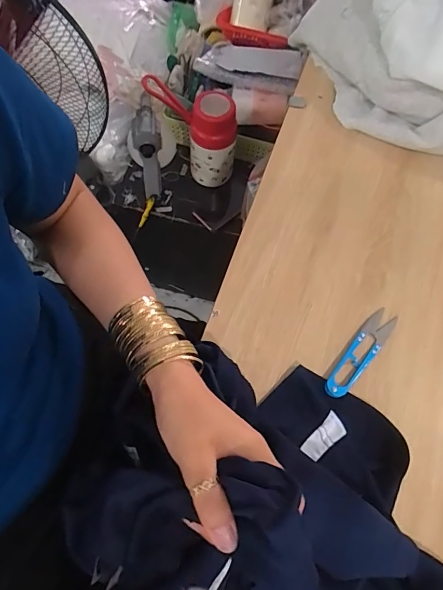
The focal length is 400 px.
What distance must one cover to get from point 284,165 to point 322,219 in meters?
0.094

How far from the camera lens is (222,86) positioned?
88.8 centimetres

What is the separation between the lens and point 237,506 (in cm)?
22.1

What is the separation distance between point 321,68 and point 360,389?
0.497m

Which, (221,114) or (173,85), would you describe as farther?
(173,85)

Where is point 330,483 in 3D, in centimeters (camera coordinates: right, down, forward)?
(9.1, 15.8, 33.1)

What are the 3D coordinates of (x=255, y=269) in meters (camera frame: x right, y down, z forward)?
(0.040, -0.030, 0.470)

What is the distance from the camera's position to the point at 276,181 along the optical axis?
0.511 meters

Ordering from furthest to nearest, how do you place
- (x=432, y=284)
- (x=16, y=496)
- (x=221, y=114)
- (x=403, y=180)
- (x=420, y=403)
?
1. (x=221, y=114)
2. (x=403, y=180)
3. (x=432, y=284)
4. (x=420, y=403)
5. (x=16, y=496)

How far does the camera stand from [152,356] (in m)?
0.301

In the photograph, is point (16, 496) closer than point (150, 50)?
Yes

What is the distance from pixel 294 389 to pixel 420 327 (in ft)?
0.533

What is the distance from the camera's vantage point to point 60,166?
1.035 ft

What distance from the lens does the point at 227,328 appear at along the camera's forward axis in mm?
438

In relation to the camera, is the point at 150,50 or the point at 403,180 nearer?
the point at 403,180

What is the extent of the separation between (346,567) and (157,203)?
0.786 meters

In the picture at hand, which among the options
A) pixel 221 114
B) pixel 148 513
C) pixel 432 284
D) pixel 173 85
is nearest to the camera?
pixel 148 513

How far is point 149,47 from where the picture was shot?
51.17 inches

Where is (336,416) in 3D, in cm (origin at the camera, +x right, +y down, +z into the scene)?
(11.5, 12.2, 39.7)

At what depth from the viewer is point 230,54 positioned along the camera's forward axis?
3.049ft

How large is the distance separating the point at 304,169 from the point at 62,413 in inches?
16.22

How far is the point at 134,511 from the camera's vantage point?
0.256 meters

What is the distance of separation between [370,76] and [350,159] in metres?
0.119
